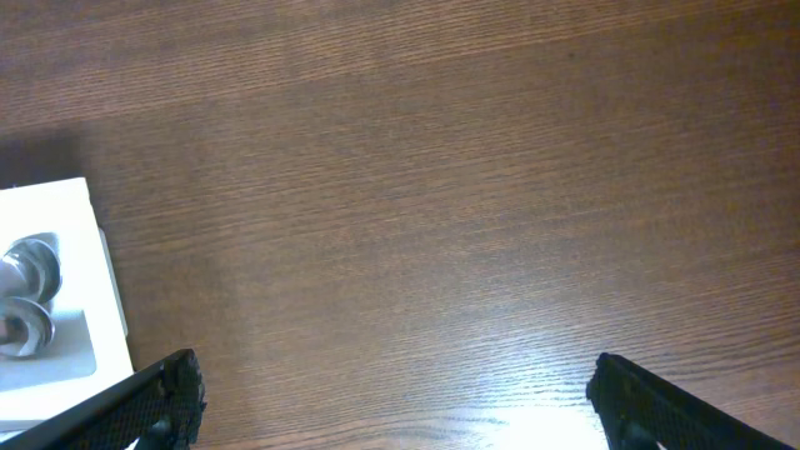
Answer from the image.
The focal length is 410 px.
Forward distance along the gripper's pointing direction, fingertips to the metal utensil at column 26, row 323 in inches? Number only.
5.0
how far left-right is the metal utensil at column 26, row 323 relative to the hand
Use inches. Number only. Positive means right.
-9.0
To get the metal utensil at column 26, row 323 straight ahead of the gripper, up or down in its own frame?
down
